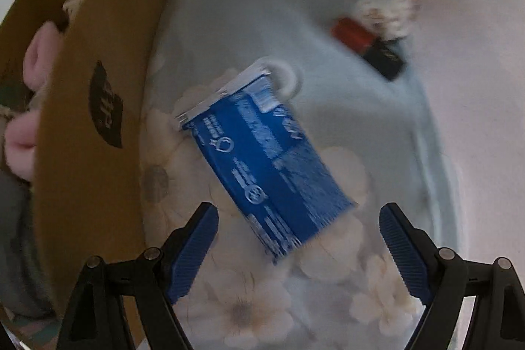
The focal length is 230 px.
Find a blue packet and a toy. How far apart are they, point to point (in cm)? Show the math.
Blue packet: at (267, 158), depth ≈ 13.6 cm
Toy: at (390, 9), depth ≈ 17.2 cm
Offset across the image ≈ 16.8 cm
Depth offset = 17.2 - 13.6 = 3.6 cm
Distance = sqrt(offset across the image^2 + depth offset^2) = sqrt(16.8^2 + 3.6^2) = 17.2 cm
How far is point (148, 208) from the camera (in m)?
0.130
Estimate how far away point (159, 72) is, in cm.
15.3
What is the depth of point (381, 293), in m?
0.149
